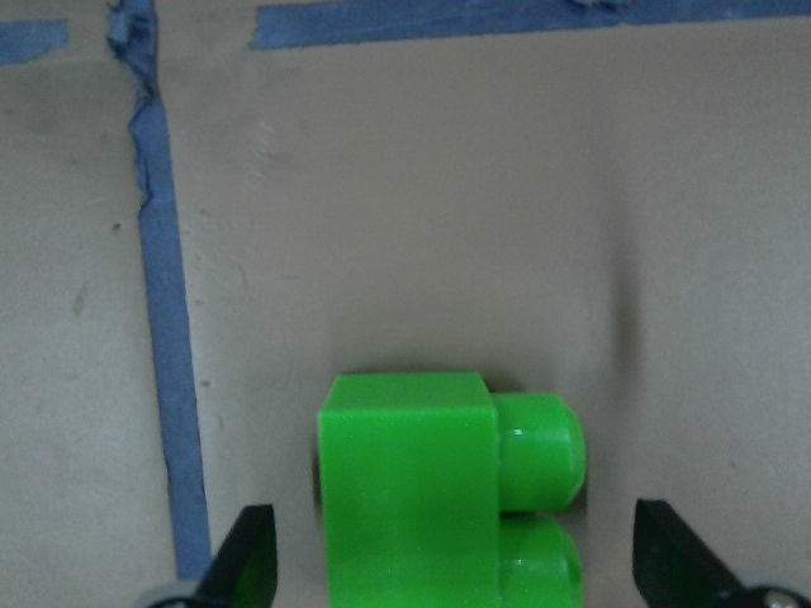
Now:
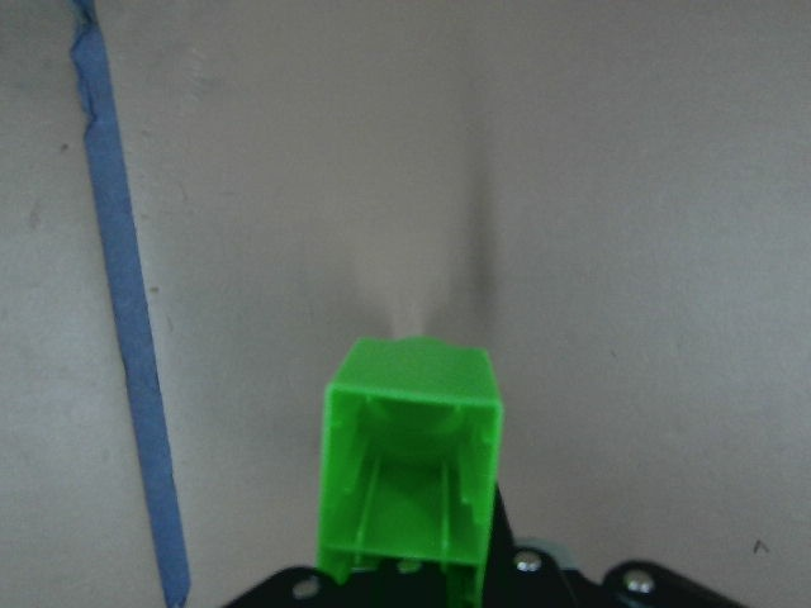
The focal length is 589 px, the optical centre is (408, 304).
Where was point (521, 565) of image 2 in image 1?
on the gripper
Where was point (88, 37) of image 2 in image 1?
[148, 110]
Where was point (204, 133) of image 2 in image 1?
[269, 212]
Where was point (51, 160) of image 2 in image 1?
[101, 240]
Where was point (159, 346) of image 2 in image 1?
[207, 447]
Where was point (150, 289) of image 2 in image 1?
[200, 383]
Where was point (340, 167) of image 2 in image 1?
[418, 249]
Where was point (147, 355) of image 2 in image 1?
[193, 457]
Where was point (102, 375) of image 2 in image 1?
[141, 479]
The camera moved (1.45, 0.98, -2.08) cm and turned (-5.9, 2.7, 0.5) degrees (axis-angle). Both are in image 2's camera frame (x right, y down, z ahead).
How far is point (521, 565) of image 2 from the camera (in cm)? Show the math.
In image 1: it moves with the camera, so can't triangulate
Depth by eye ≈ 11.2 cm
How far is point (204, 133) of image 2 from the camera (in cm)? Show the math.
In image 1: (269, 212)
Lens distortion: small
With the camera's turn undone = (269, 212) rotated by (5.9, -2.7, -0.5) degrees = (235, 148)
Parallax in x = 235 − 204 = 31 px
Pixels from centre = 235 − 408 = -173 px
Depth = (focal length × move right − pixels from centre × move ahead) ÷ parallax = (589 × 1.45 − (-173) × (-2.08)) ÷ 31 = (854.05 − 359.84) ÷ 31 = 494.21 ÷ 31 = 15.9 cm
